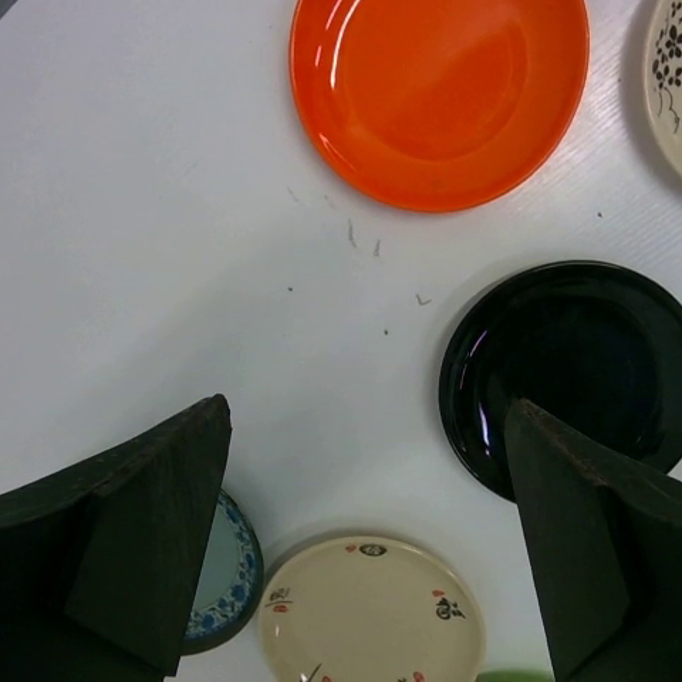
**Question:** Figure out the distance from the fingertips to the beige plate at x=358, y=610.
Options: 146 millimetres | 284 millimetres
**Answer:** 284 millimetres

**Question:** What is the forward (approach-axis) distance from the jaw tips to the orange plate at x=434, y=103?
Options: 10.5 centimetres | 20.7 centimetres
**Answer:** 20.7 centimetres

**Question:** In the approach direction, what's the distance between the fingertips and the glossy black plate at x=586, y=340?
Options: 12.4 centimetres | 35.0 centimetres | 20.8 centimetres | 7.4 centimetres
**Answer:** 12.4 centimetres

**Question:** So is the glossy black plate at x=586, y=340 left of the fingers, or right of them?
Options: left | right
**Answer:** right

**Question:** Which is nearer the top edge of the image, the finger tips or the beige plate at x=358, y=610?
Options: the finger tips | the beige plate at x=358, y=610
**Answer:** the finger tips

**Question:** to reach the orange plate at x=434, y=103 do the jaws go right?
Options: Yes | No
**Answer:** Yes

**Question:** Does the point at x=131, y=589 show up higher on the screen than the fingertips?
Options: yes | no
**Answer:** no

